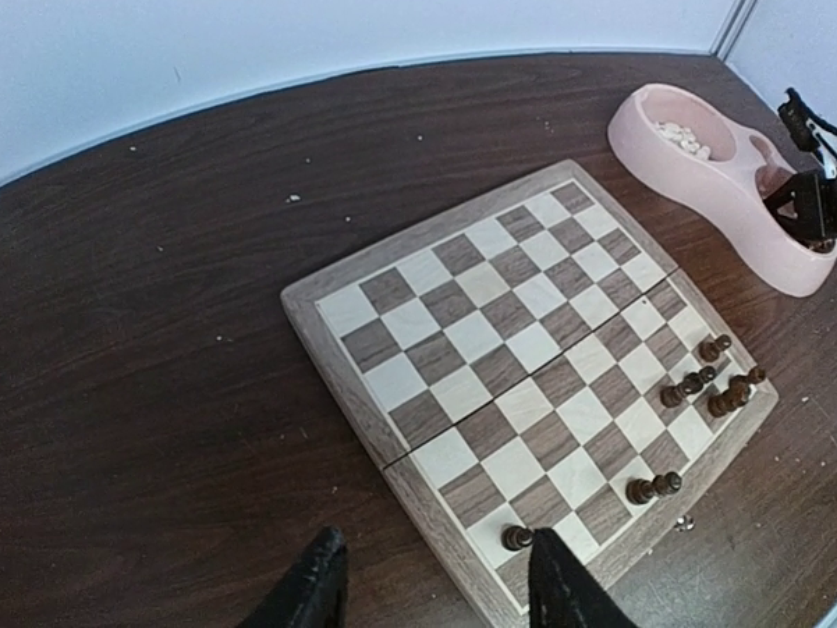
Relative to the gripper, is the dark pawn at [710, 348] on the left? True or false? false
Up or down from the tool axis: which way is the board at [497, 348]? down
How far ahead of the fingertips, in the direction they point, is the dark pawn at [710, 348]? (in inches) roughly 8.4 inches
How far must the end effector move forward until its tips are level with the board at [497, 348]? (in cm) roughly 21.1 centimeters
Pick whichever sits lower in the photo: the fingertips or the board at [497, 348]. the fingertips
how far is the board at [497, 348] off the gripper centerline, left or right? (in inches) 1.5 inches right
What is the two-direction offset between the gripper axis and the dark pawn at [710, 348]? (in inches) 8.2 inches right, 2.8 inches down
